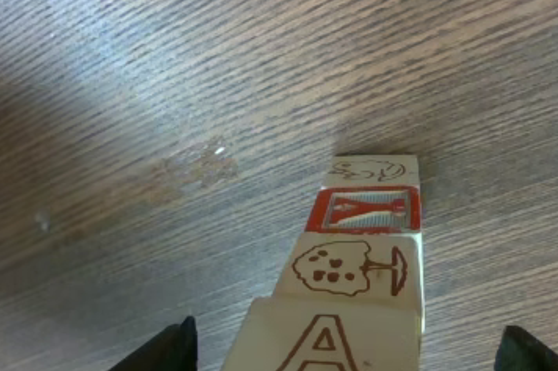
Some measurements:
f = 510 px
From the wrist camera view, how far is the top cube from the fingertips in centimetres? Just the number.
7.8

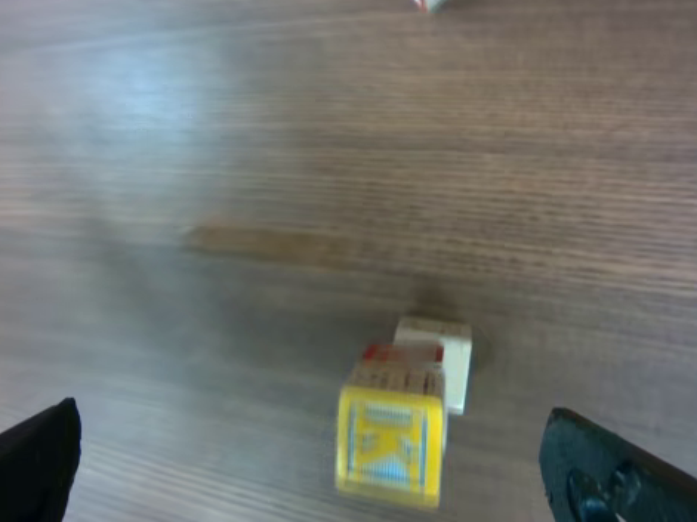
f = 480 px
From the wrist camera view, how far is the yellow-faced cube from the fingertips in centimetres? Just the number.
5.0

